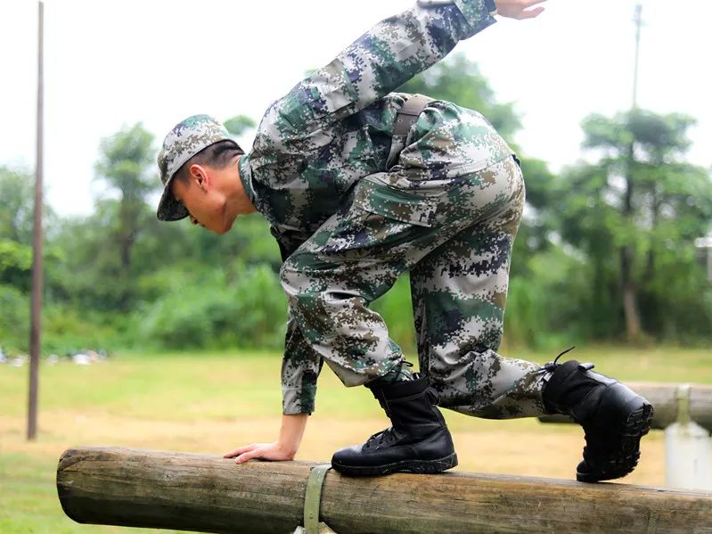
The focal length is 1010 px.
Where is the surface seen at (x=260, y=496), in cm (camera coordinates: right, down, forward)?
(-21, 51, 224)

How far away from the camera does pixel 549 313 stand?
17.4 m

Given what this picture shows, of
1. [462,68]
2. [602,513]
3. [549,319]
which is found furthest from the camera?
[462,68]

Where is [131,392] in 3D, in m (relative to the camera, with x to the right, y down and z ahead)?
(-2.16, 1.21, 9.73)

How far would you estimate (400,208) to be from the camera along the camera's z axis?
208cm

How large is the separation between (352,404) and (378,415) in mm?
743

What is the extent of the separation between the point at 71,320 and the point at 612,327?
923 cm

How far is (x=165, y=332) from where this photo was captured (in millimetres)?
15869

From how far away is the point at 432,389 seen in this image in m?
2.19

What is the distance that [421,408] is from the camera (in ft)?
7.00

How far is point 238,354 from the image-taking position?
47.3ft

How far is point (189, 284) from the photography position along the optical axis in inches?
709

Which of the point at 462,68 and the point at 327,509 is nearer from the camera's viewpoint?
the point at 327,509

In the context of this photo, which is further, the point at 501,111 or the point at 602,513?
the point at 501,111

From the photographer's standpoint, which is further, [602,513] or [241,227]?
[241,227]

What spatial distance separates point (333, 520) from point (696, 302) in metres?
16.0

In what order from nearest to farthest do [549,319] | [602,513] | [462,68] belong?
[602,513] < [549,319] < [462,68]

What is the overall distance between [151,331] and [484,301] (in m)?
14.3

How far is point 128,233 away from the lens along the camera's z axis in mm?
18893

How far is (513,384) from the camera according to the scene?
2.15 m

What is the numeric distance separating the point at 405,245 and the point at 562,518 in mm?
630

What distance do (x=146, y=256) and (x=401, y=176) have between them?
1769cm

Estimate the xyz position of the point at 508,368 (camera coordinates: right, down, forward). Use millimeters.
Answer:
(327, 218, 2170)
